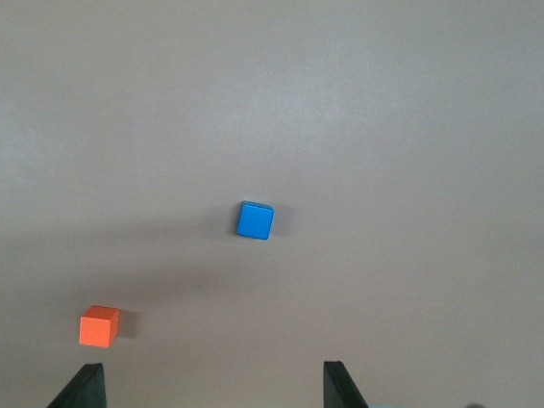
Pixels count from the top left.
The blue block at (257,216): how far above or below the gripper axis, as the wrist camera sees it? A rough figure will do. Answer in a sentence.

The up/down offset of the blue block at (257,216) from the tool axis, in the tool frame, is 0.04 m up.

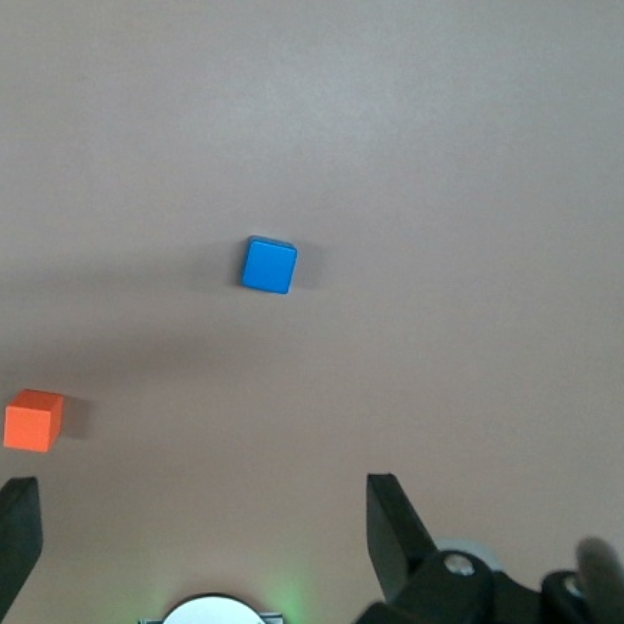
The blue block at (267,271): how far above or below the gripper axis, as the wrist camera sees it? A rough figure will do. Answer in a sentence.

The up/down offset of the blue block at (267,271) from the tool axis, in the tool frame, is 0.02 m up.

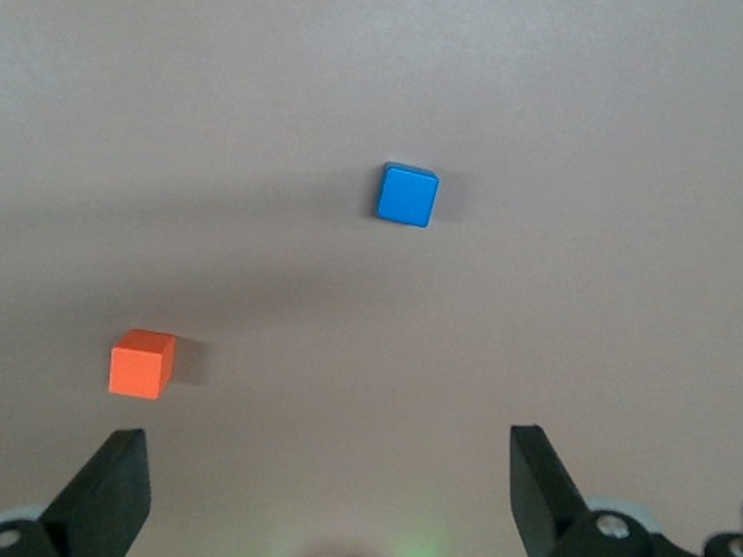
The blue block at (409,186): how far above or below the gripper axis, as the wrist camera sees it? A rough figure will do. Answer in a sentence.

The up/down offset of the blue block at (409,186) from the tool axis, in the tool frame, is 0.04 m up.

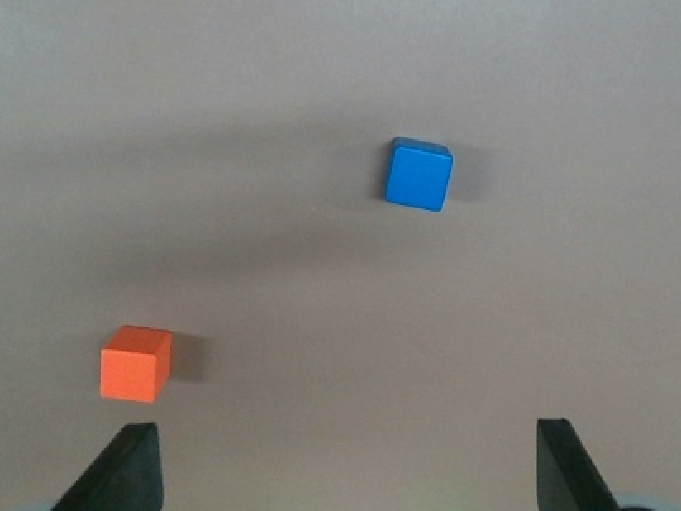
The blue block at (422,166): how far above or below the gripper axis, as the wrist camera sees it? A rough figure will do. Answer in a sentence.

The up/down offset of the blue block at (422,166) from the tool axis, in the tool frame, is 0.04 m up.

